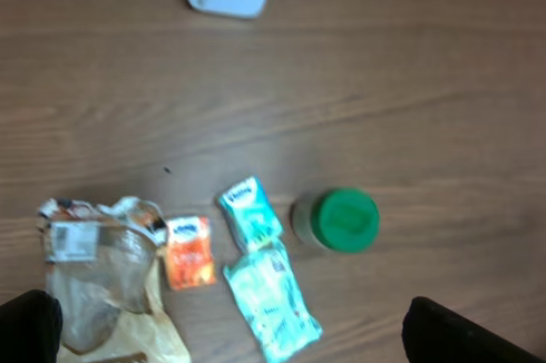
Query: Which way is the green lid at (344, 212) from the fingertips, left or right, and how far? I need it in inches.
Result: right 4.6in
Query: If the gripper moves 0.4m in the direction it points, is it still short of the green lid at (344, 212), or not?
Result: no
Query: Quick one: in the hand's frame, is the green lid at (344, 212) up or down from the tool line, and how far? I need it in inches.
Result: down 4.4in
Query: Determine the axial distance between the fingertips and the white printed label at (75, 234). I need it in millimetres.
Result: 235mm
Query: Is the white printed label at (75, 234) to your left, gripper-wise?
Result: yes
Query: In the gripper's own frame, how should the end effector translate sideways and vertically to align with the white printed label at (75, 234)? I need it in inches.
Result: left 6.1in and down 5.3in
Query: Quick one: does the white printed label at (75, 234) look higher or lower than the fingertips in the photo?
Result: higher
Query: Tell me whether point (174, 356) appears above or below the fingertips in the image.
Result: below
